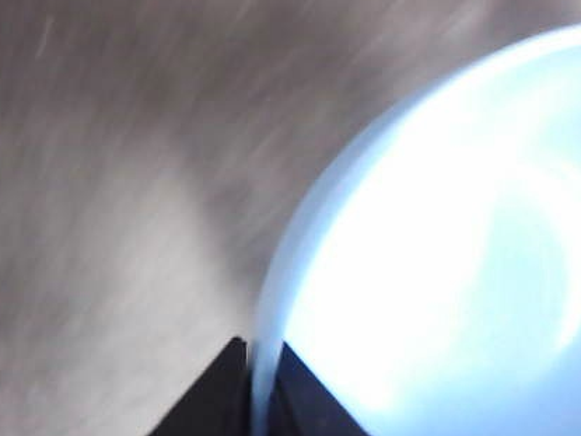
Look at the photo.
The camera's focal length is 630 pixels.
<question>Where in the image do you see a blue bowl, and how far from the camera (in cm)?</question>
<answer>(499,316), 18 cm</answer>
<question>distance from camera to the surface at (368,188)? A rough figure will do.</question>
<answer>roughly 16 cm</answer>
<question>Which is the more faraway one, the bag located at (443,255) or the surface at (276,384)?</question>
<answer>not in this picture</answer>
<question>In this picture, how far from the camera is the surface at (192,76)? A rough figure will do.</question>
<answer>roughly 17 cm</answer>
